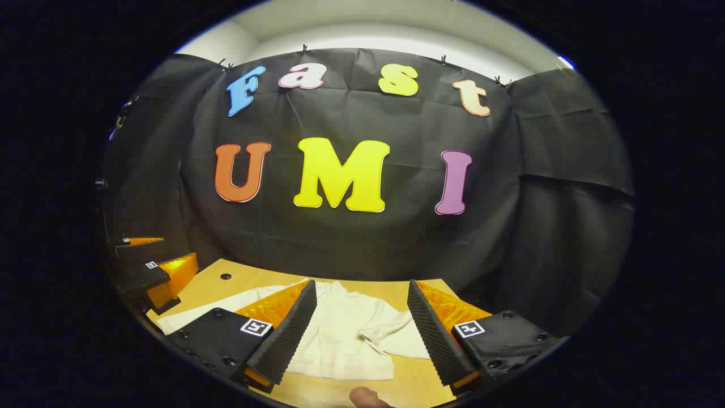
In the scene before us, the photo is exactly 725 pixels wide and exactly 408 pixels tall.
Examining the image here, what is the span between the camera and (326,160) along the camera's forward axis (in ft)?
2.959

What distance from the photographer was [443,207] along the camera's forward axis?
0.924 meters

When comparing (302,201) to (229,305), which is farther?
(302,201)

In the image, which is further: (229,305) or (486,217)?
(486,217)

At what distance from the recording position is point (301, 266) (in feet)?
3.103

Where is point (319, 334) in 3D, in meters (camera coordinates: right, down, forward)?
(-0.140, 0.458, 0.442)

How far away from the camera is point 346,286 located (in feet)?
2.624

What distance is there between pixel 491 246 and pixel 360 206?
0.882 metres

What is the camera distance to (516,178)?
0.879m

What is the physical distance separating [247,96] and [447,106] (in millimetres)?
1412

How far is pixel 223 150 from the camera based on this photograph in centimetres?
88.8

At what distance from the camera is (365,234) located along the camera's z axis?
0.927 m

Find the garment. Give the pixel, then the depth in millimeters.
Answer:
(339,334), 450 millimeters

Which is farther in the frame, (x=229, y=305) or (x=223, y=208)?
(x=223, y=208)

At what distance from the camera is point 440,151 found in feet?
2.977

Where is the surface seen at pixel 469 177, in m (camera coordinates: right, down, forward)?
(0.615, -0.203, 0.905)

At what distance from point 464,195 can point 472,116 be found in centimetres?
61.8

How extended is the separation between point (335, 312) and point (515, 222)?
1.194 metres

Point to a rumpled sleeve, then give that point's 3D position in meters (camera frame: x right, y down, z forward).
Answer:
[391, 334], at (0.097, 0.485, 0.473)
